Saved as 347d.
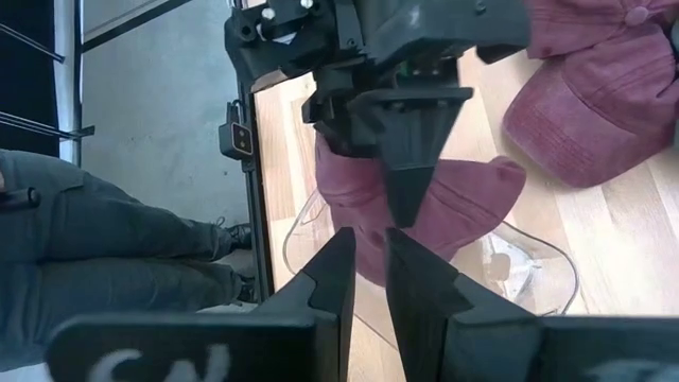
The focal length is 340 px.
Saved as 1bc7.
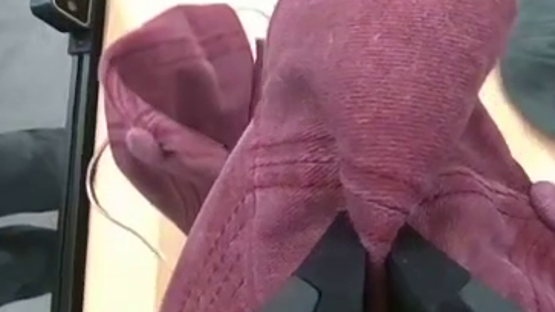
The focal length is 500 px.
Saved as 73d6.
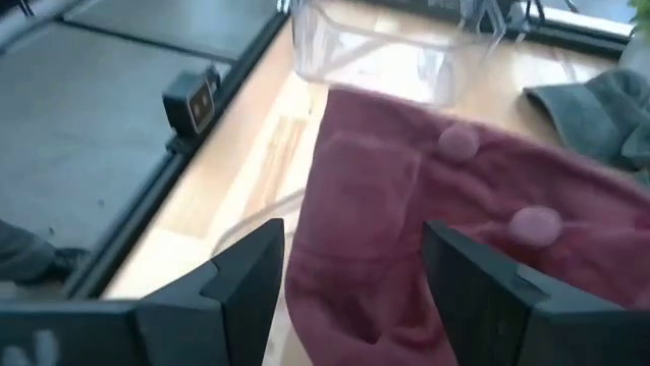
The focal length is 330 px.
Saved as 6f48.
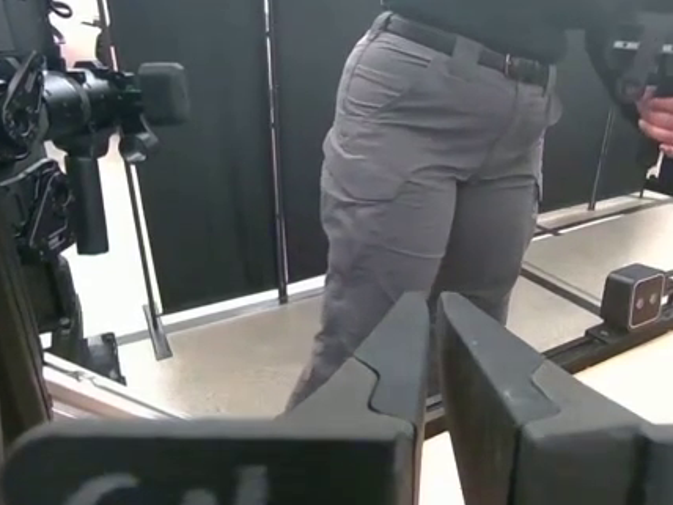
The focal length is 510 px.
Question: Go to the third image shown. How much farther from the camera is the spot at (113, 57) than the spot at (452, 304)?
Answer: 1.90 m

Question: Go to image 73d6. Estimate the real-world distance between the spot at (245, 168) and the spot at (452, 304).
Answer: 0.28 m

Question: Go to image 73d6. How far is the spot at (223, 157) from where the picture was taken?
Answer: 0.35 m

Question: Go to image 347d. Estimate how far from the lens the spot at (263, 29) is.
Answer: 0.16 m

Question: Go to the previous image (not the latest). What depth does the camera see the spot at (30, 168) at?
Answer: 1.40 m

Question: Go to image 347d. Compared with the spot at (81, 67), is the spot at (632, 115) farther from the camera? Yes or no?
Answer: no

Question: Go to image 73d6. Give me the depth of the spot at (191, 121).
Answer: 0.33 m

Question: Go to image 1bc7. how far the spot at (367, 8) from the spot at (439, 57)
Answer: 0.02 m

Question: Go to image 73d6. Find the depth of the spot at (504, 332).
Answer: 0.07 m

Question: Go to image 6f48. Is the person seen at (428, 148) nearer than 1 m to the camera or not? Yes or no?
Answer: yes

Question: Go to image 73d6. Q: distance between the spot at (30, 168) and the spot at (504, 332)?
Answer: 1.86 m

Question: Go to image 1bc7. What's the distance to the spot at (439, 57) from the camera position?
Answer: 0.10 m

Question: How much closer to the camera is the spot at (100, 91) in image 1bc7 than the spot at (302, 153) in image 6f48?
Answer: 1.11 m

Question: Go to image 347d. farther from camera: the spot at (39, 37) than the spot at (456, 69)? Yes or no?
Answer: yes

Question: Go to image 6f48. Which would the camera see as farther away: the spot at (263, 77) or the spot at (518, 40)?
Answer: the spot at (263, 77)

